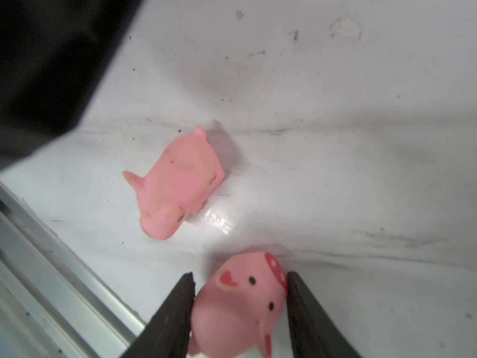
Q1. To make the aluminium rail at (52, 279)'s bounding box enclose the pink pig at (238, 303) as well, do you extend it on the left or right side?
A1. right

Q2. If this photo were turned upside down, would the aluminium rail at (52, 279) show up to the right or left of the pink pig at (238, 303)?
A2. right

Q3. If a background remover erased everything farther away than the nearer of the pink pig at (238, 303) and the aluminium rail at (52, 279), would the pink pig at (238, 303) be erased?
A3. no

